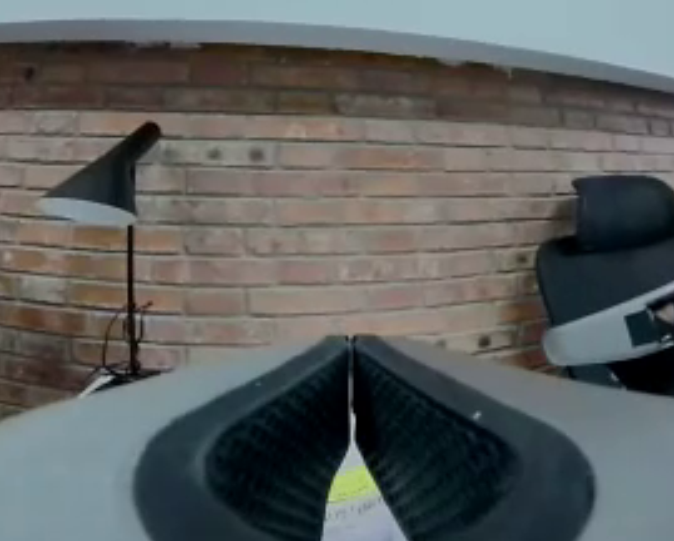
pixel column 637, row 86 range from camera: 80.8 cm.
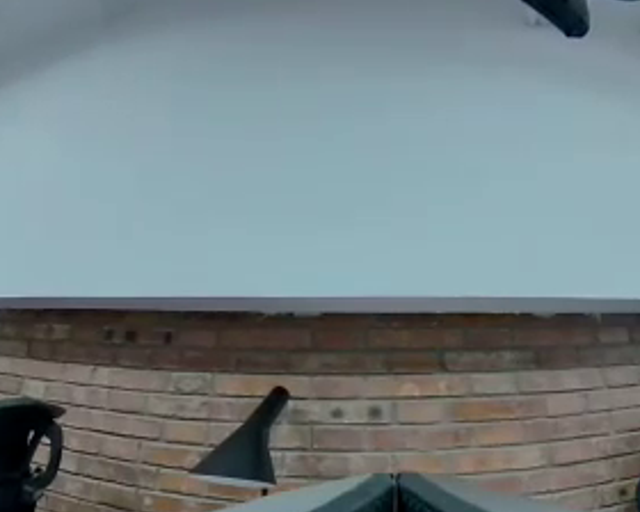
pixel column 437, row 323 range from camera: 79.4 cm.
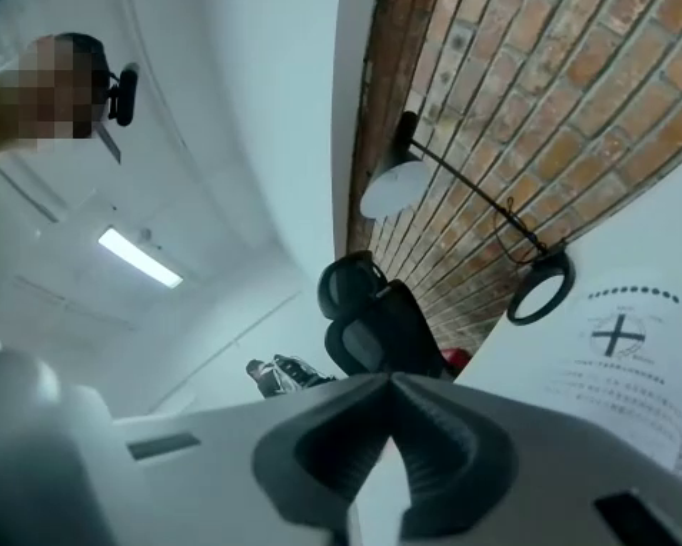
pixel column 229, row 305 range from camera: 335.3 cm.
